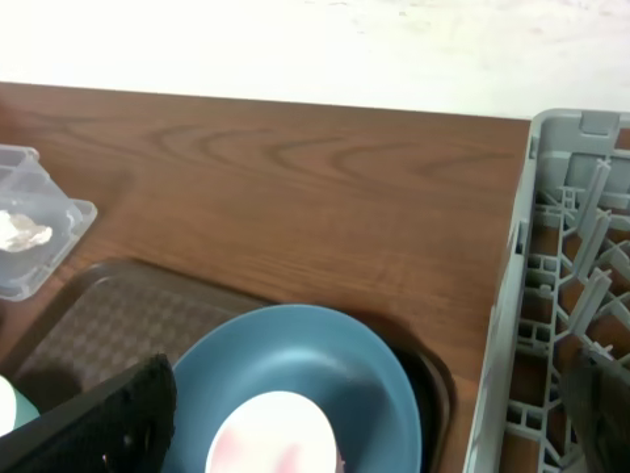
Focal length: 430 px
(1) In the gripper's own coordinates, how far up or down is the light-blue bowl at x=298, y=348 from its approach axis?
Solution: 16.0 centimetres down
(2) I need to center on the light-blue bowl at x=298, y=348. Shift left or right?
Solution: left
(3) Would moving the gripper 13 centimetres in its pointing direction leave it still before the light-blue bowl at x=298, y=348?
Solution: yes
